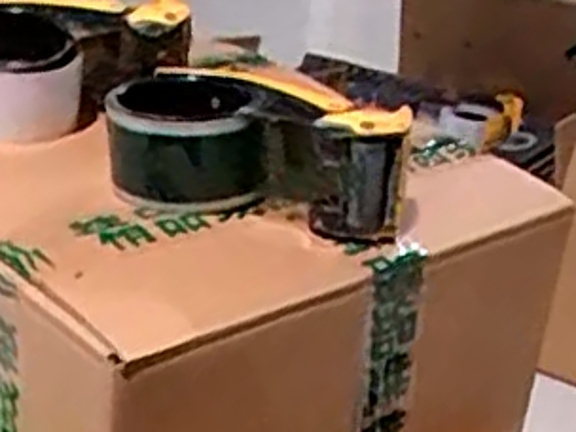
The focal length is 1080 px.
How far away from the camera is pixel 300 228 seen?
59.9cm

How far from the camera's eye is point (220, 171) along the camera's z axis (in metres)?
0.62

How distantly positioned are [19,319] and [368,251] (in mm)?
181

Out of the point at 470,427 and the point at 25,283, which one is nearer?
the point at 25,283

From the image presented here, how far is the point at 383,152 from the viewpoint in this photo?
58.1cm

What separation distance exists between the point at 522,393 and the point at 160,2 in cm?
38.4

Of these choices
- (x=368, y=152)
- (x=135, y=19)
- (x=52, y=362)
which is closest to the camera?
(x=52, y=362)

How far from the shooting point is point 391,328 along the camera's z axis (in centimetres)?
59.5

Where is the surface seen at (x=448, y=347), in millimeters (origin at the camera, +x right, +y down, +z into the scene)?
(124, 102, 827)

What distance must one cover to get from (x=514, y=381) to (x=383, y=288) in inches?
9.80

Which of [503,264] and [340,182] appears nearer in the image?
[340,182]

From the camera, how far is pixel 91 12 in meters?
0.72

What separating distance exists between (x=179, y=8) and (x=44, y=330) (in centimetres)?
31.3

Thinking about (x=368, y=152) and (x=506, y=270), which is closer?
(x=368, y=152)

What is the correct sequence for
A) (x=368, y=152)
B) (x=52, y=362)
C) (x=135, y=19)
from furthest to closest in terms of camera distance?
(x=135, y=19)
(x=368, y=152)
(x=52, y=362)

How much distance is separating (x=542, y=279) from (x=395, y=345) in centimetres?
19.8

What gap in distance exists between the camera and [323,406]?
23.34 inches

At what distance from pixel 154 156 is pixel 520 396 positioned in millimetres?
355

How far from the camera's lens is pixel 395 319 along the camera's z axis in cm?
59.5

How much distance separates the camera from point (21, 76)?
0.68m

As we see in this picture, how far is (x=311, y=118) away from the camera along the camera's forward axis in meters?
0.60

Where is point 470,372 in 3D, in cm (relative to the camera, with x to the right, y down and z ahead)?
(14.0, 12.0, 81.6)

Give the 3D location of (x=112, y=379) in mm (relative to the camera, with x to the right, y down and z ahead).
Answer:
(-77, 72, 479)
